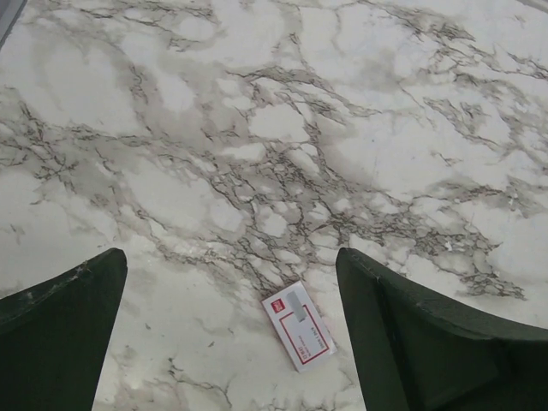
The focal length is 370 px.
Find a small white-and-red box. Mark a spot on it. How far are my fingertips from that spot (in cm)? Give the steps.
Where the fingertips would meet: pixel (232, 256), depth ≈ 14.9 cm
Small white-and-red box: pixel (291, 310), depth ≈ 31.8 cm
Ahead = object depth - fingertip depth = 31.8 - 14.9 = 16.9 cm
Right of the fingertips ≈ 4.2 cm
Down from the fingertips ≈ 6.7 cm
Distance = sqrt(ahead^2 + right^2 + down^2) = sqrt(16.9^2 + 4.2^2 + 6.7^2) = 18.7 cm
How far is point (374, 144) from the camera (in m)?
0.366
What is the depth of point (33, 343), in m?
0.083
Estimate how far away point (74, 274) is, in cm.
10.9
